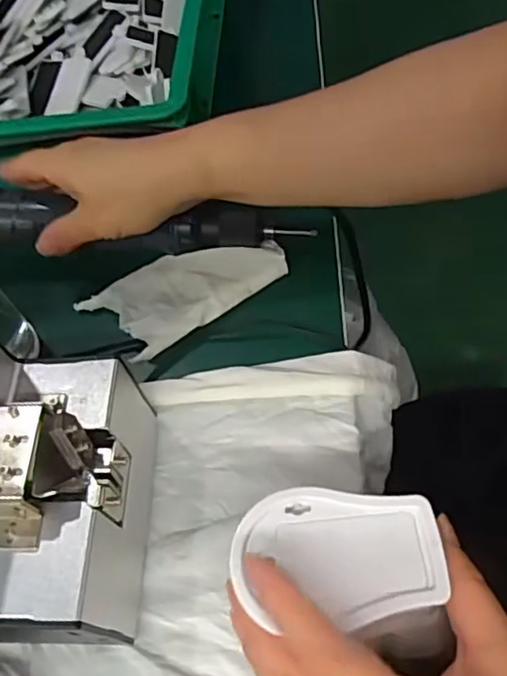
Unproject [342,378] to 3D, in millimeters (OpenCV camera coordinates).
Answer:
(53, 24, 362)

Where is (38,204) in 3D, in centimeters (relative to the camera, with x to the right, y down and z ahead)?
(-15.2, -9.4, 41.5)

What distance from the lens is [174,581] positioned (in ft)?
1.04

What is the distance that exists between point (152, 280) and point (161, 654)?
0.760 feet

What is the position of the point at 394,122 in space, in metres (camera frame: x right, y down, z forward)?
(0.075, -0.116, 0.323)

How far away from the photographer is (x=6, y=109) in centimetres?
48.8

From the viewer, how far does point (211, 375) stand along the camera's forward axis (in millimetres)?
370

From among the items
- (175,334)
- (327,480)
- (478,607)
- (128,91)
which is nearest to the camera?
(478,607)

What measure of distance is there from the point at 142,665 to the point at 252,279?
0.789 ft

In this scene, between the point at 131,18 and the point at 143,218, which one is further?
the point at 131,18

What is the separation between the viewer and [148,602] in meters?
0.31

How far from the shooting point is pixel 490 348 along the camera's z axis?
44.62 inches

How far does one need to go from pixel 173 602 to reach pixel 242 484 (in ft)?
0.23

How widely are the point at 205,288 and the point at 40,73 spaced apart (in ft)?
0.95

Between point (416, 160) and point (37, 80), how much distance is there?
366 millimetres

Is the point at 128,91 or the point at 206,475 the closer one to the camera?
the point at 206,475

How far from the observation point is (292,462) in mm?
343

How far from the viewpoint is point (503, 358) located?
112.5 cm

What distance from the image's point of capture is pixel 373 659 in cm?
22.3

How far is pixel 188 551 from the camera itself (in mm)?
324

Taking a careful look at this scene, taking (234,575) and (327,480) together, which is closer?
(234,575)

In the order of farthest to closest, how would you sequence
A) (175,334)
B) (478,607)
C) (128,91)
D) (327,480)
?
(128,91), (175,334), (327,480), (478,607)

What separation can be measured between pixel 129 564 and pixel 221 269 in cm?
19.6
